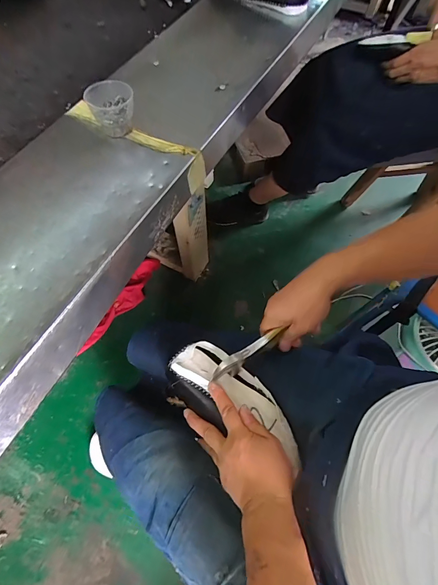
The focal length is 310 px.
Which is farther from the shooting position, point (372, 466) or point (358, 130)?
point (358, 130)

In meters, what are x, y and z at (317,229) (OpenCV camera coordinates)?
(0.387, -0.246, 1.229)

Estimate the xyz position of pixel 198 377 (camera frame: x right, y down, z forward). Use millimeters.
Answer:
(-28, 116, 430)

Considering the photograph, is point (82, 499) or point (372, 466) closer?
point (372, 466)

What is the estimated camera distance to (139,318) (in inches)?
42.10

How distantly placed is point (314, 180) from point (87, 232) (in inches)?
30.55

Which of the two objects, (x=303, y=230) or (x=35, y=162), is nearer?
(x=35, y=162)

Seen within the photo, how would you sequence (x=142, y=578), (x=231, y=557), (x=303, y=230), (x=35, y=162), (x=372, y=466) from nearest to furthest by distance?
(x=372, y=466) < (x=231, y=557) < (x=35, y=162) < (x=142, y=578) < (x=303, y=230)

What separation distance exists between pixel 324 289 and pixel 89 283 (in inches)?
11.03

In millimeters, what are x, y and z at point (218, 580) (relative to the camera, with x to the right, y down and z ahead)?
(0, 309, 335)

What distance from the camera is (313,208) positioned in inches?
50.11

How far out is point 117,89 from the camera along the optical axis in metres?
0.436

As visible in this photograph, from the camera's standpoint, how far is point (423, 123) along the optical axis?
2.482 ft

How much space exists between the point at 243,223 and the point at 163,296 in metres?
0.423

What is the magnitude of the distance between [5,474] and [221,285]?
33.45 inches

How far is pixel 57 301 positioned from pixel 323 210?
3.784 ft

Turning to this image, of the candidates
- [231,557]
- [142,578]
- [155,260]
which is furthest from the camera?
[155,260]

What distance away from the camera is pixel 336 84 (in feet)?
2.603

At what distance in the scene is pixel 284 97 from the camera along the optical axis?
2.891 ft

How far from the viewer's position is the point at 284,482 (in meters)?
0.349

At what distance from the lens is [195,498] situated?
0.383 m

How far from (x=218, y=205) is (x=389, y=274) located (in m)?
0.876

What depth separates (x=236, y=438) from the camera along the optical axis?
0.381m
